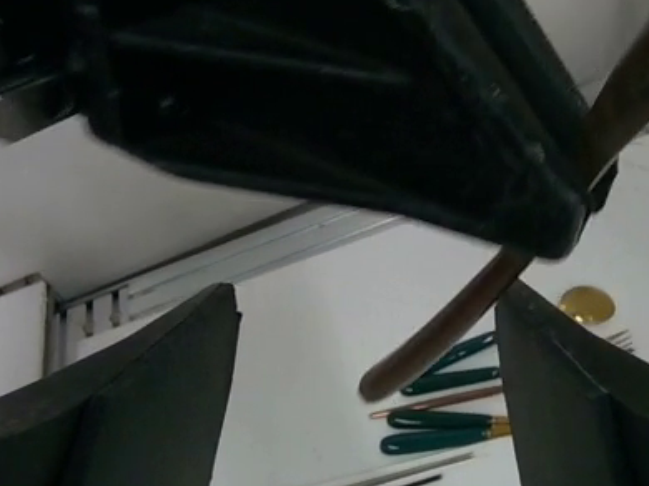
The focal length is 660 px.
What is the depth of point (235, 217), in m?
0.786
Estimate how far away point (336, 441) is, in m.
0.531
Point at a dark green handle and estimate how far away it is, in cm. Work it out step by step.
Location: (431, 438)
Opposite edges: (380, 445), (486, 435)
Span in the image = sqrt((486 - 380)**2 + (445 - 435)**2) = 106 px
True span ~ 8.3 cm
Depth = focal length * true span / span in the image = 660 * 8.3 / 106 = 51.7 cm
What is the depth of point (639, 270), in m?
0.581
